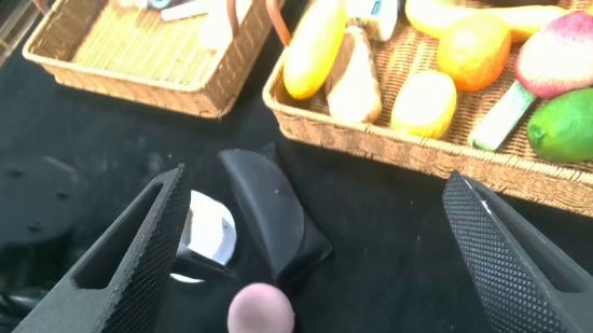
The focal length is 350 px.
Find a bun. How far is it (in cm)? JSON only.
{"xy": [261, 317], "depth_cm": 33.8}
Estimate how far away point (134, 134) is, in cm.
53.7
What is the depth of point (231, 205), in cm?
44.1
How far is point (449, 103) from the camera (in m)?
0.347
